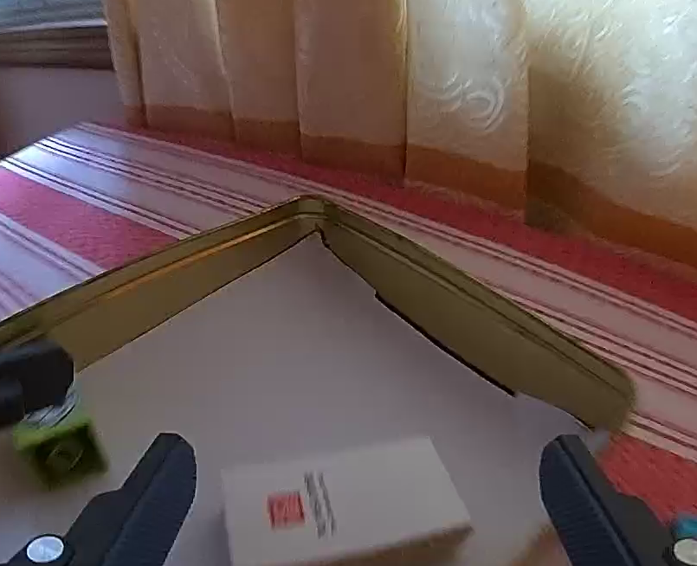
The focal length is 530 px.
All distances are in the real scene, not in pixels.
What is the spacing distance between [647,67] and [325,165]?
0.845 feet

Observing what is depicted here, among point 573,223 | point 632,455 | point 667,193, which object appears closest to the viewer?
point 632,455

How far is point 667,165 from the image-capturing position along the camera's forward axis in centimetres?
29.3

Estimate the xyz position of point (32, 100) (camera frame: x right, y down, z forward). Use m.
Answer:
(-0.469, -0.272, 0.656)

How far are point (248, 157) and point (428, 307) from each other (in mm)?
258

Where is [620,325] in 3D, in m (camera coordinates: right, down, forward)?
(0.161, 0.025, 0.286)

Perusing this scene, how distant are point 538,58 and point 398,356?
0.228 m

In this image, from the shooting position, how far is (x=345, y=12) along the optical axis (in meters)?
0.339

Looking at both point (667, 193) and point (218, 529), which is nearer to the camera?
point (218, 529)

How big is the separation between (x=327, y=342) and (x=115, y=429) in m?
0.106

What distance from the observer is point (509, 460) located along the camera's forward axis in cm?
20.2

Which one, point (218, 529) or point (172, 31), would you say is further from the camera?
point (172, 31)

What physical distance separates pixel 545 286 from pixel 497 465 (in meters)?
0.147

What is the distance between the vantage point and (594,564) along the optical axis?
7.4 cm

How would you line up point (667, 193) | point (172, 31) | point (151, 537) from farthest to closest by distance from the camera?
1. point (172, 31)
2. point (667, 193)
3. point (151, 537)

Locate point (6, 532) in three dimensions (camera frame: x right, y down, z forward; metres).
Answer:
(-0.134, 0.095, 0.158)

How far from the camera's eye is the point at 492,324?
228 mm

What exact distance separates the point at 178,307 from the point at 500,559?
0.613ft

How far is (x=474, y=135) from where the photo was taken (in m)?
0.348

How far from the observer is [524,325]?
0.698 ft

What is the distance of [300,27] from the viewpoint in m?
0.361

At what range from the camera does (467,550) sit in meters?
0.170

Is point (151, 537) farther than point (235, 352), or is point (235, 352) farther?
point (235, 352)
